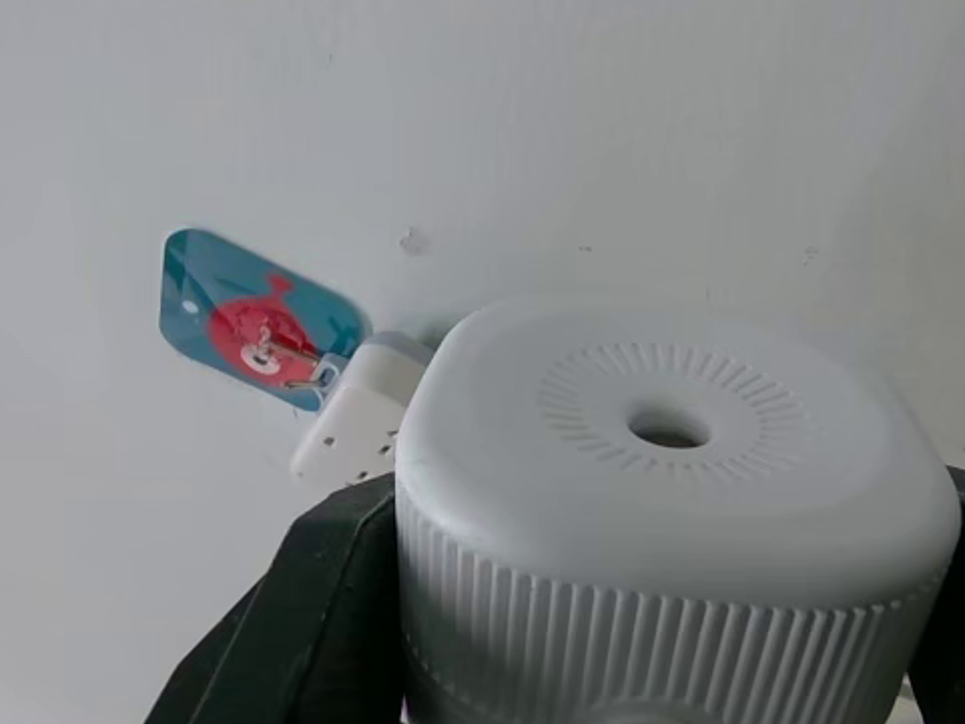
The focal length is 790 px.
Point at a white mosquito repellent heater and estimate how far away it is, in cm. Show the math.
Location: (679, 522)
Endpoints: (402, 564), (932, 600)
Size in the image = sqrt((932 - 402)^2 + (600 - 564)^2) = 531 px
Physical size: about 4.8 cm
Distance from the camera = focal length * physical size / size in the image = 790 * 4.8 / 531 = 7.1 cm
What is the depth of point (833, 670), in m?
0.068
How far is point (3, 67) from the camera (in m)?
0.235
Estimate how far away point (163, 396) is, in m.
0.338
